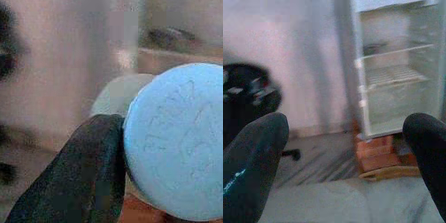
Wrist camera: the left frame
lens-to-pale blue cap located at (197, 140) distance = 0.09 m
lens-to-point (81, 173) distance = 0.07 m
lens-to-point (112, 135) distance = 0.09 m
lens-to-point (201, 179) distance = 0.09 m
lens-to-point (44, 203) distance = 0.07 m
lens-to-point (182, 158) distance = 0.09 m
